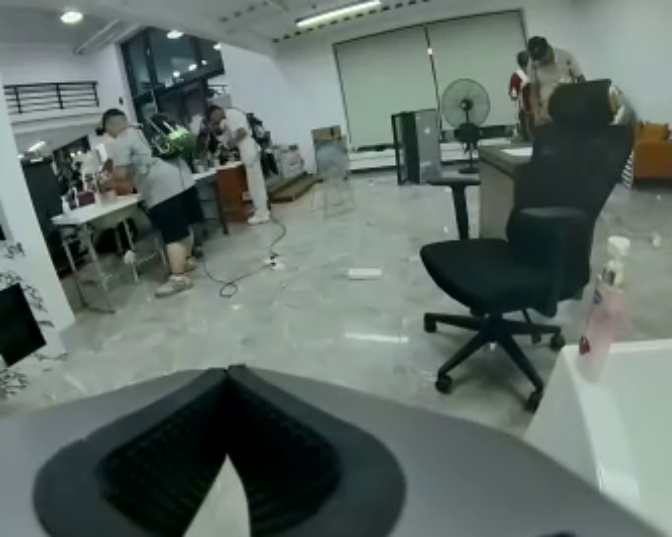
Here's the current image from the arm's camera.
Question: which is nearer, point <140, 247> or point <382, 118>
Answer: Point <140, 247>

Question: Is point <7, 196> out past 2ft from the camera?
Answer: Yes

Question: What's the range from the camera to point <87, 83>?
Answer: About 17.7ft

